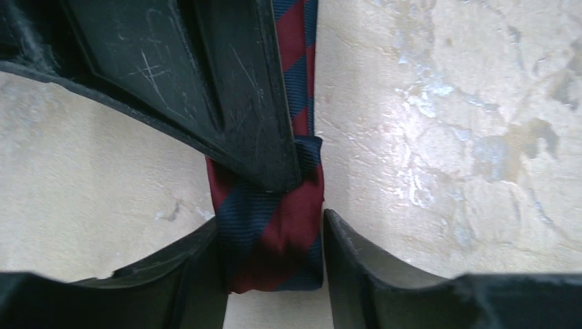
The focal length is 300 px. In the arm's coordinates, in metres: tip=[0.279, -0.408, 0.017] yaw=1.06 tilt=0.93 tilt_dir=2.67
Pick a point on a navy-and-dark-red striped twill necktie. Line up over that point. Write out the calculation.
Navy-and-dark-red striped twill necktie: pixel (268, 222)
Going straight down, the gripper lands at: (280, 214)
Error right in the image ≈ -0.001 m
Error up in the image ≈ 0.000 m
Image right, in the arm's axes = (cos(yaw), sin(yaw)) = (cos(1.06), sin(1.06)) = (0.489, 0.872)
Image up, in the arm's axes = (-sin(yaw), cos(yaw)) = (-0.872, 0.489)
Move = error right * image right + error up * image up = -0.001 * (0.489, 0.872) + 0.000 * (-0.872, 0.489) = (0.000, -0.001) m
New position = tip + move = (0.279, -0.408) + (0.000, -0.001) = (0.279, -0.409) m
Length of the move = sqrt(0.000^2 + (-0.001)^2) = 0.001 m
Lined up before the move (within 0.02 m)? 0.001 < 0.02, so yes
